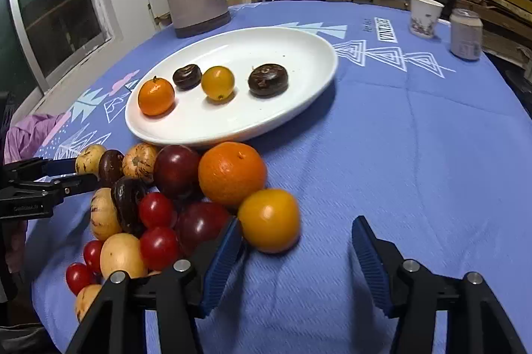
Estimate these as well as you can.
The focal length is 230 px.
Operator: Sweeping the paper cup farther from the dark round fruit at (268, 80): fingers go on which side of the paper cup, left or right, in the camera view?
[1] left
[2] right
Robot: [1]
Operator: Which side of the photo, bottom or top, should a crop start from so that the paper cup disappears before the dark brown fruit at (111, 161)?
[1] top
[2] bottom
Robot: [1]
Operator: Listing the dark brown fruit at (111, 161) and the paper cup by position from left to right, someone accidentally reversed the order. Which ended up last, the paper cup or the dark brown fruit at (111, 161)?
[1] the paper cup
[2] the dark brown fruit
Robot: [2]
Operator: If the robot finishes with the dark round fruit at (268, 80) and moves on to the dark brown fruit at (111, 161), is its sideways motion in the image to the left or right?
[1] right
[2] left
Robot: [2]
Operator: Scanning the photo from top to bottom, which of the paper cup or the dark brown fruit at (111, 161) would you reach first?
[1] the paper cup
[2] the dark brown fruit
Robot: [1]
Operator: A list sorted from nearest to farthest from the camera puts the dark brown fruit at (111, 161) before the paper cup. Is that order wrong or correct?
[1] correct
[2] wrong
Robot: [1]
